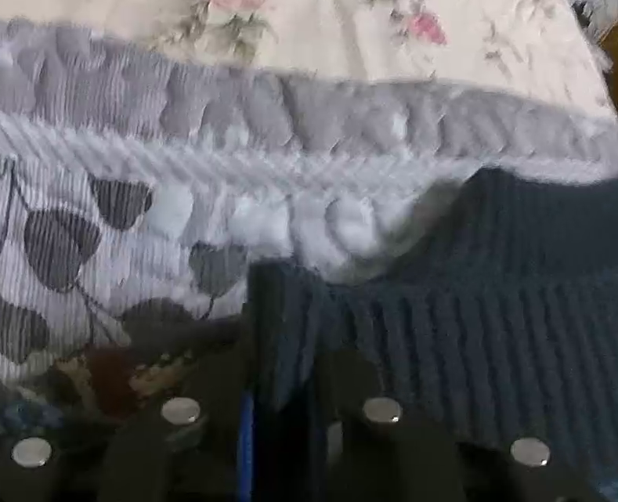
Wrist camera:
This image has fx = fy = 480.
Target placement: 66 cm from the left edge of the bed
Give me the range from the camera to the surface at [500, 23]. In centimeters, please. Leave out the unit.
86.8
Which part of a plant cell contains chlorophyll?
Chlorophyll is contained in the chloroplasts of a plant cell.
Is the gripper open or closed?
It cannot be determined clearly.
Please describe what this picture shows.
The picture shows a dark blue ribbed knit fabric lying on a grey and white quilted cover with a leaf pattern, beside a cream floral fabric, with dark gripper parts bearing round silver fasteners in the foreground.
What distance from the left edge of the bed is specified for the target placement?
The specified distance is 66 cm from the left edge of the bed.
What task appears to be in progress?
The gripper appears to be handling a knitted garment on a bed.
